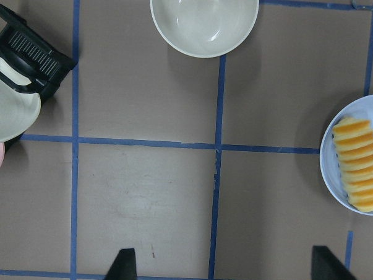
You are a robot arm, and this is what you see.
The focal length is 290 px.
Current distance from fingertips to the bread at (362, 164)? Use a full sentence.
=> The bread at (362, 164) lies roughly 37.7cm from the fingertips.
